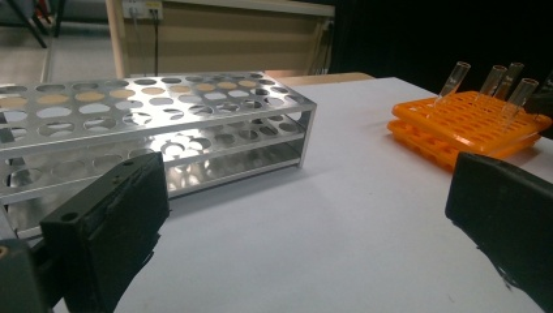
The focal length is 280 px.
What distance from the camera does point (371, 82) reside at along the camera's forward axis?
0.633 meters

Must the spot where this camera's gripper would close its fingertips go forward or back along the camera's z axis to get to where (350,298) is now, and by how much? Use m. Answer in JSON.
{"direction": "forward", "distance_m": 0.076}

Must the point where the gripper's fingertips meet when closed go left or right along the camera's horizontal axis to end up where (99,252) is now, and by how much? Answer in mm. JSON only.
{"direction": "left", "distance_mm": 46}

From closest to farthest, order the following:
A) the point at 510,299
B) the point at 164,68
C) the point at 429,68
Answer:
the point at 510,299 → the point at 429,68 → the point at 164,68

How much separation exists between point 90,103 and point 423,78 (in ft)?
4.380

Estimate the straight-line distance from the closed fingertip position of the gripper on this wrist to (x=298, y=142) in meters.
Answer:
0.185

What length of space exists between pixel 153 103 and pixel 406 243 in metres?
0.238

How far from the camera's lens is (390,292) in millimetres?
195

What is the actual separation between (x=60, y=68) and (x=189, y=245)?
2783 millimetres

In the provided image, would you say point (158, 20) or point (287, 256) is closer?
point (287, 256)

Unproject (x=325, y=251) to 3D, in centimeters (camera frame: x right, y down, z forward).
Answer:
(3.8, 7.3, 21.8)

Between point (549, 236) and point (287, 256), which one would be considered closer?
point (549, 236)

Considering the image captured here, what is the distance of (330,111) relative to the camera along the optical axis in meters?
0.459

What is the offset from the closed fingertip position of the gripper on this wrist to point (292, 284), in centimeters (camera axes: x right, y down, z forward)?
(0.1, 8.4, 7.8)

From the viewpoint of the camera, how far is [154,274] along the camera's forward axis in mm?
181

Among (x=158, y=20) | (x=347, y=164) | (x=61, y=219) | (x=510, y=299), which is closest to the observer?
(x=61, y=219)

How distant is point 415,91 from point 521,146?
0.883ft

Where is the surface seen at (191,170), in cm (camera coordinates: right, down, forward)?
(-7.3, 1.2, 24.3)

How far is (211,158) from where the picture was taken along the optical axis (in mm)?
235

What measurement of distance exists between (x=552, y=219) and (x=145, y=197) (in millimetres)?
98

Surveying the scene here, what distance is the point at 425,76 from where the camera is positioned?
123.4 cm

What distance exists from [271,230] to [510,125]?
36.4 centimetres

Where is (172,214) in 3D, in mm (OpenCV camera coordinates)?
(-83, 47, 227)

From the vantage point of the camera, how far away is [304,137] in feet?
0.943

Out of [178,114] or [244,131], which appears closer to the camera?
[178,114]

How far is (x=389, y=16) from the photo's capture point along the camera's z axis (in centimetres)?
133.6

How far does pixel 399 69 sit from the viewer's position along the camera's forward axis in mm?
1348
